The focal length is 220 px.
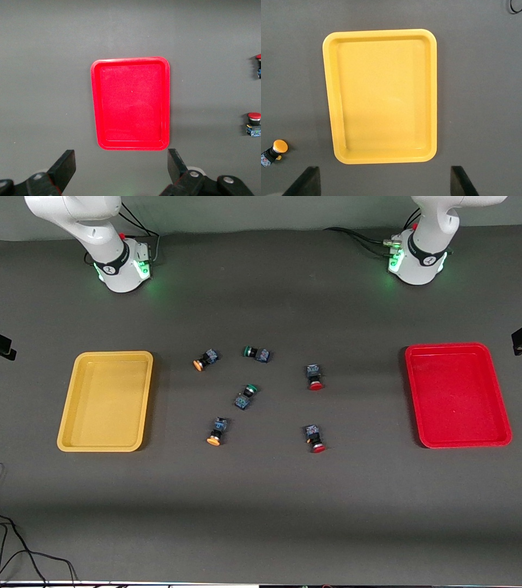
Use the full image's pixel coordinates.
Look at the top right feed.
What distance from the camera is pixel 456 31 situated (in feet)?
1.740

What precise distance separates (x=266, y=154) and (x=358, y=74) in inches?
12.79

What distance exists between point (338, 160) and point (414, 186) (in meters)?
0.227

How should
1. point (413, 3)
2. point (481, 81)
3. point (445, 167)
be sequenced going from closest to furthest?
point (413, 3), point (481, 81), point (445, 167)

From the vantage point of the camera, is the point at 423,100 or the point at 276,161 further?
the point at 276,161

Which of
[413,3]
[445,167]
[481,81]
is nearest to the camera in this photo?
[413,3]

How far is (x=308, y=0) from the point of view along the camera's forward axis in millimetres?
523

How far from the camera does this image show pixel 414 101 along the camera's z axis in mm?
574

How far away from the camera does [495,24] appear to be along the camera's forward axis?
52.4 centimetres

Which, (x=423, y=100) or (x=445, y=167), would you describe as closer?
(x=423, y=100)

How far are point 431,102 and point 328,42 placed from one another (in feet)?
0.932

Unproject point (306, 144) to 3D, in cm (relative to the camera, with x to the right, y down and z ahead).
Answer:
(-23.3, 12.8, 61.2)

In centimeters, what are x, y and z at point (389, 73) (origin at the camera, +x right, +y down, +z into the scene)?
(-0.6, -6.3, 55.8)

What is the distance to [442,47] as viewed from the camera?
1.771 ft

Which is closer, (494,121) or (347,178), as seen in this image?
(494,121)

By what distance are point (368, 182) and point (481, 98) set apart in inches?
15.28

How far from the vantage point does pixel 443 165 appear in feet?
2.022

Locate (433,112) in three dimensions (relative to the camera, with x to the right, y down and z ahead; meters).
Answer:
(0.106, 0.037, 0.559)

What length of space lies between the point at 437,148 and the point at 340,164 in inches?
10.65

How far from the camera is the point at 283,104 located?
58.6 cm

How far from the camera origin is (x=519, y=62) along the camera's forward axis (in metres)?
0.543

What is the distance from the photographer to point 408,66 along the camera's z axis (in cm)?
55.3

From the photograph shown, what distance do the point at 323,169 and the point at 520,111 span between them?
55.6 cm
